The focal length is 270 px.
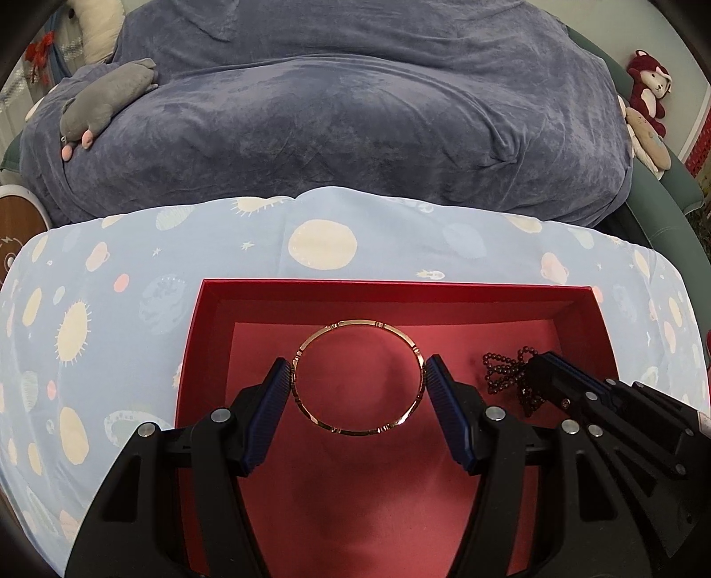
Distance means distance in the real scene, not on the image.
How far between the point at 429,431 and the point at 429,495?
40mm

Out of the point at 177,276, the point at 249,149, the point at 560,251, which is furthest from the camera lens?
the point at 249,149

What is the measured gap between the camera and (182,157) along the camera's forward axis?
0.51 meters

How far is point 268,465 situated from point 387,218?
19.5 centimetres

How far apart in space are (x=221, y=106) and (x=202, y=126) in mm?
65

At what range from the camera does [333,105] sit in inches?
19.47

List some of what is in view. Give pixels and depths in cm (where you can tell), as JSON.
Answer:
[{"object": "covered sofa", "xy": [333, 111], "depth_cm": 49.9}, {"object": "red box", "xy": [400, 291], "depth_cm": 13.5}, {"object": "blue planet cloth", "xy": [133, 267], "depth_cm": 18.1}, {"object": "gold bangle", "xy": [357, 376]}]

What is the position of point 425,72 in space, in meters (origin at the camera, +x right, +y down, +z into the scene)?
(0.199, -0.622, 0.587)

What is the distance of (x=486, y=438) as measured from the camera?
66 millimetres

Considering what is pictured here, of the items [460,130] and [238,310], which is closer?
[238,310]

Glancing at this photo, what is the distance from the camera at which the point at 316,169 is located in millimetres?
594

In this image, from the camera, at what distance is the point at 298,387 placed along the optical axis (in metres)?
0.15

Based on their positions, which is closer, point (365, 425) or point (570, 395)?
point (570, 395)

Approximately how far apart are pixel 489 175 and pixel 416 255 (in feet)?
1.92

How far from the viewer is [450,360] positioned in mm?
159

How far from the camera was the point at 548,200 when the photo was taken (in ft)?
2.16

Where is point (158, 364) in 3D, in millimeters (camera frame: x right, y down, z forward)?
(-133, 51, 144)

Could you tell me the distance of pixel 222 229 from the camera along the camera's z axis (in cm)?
20.4
